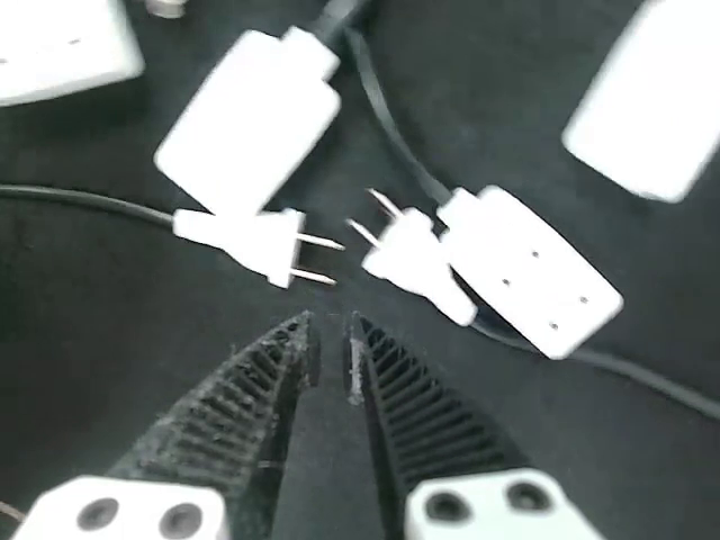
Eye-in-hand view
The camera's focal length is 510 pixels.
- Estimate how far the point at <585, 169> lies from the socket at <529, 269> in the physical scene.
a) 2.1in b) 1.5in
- b
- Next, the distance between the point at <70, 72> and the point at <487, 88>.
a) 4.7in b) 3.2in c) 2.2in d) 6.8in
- a
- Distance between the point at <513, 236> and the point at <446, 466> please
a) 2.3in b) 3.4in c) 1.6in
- b
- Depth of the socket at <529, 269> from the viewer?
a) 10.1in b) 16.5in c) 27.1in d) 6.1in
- d
